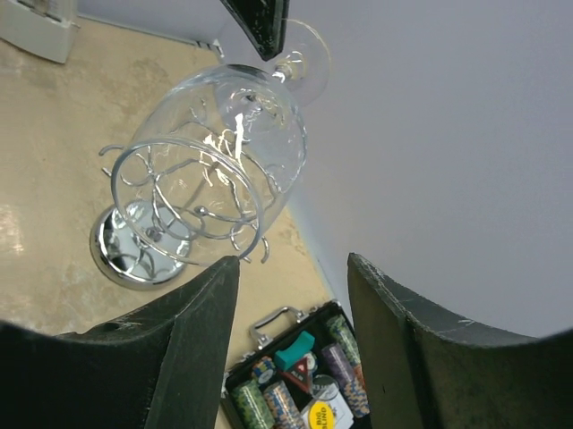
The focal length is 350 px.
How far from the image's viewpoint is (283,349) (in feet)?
1.901

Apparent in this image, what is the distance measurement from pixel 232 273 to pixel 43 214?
0.460 metres

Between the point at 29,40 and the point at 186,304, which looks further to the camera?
the point at 29,40

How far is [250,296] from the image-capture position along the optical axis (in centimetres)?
61.9

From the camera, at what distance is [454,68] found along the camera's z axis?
0.551 metres

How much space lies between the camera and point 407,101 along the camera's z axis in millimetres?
611

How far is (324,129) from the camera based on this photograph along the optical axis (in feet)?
2.413

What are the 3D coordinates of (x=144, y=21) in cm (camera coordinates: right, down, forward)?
(-33.9, -45.2, 79.3)

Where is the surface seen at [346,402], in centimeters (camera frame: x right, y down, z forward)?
(9.2, 31.7, 60.5)

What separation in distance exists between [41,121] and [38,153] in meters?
0.060

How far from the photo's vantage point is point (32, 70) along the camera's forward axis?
0.557 m

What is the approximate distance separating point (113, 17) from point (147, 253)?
1.856 feet

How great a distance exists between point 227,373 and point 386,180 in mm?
428

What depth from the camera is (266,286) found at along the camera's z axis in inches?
25.64

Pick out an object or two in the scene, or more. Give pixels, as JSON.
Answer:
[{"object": "bowl", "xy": [225, 142]}, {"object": "rack", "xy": [170, 224]}]

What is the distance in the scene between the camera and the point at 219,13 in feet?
2.844

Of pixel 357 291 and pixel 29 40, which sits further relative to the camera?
pixel 29 40

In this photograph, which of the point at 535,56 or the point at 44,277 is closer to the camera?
the point at 44,277
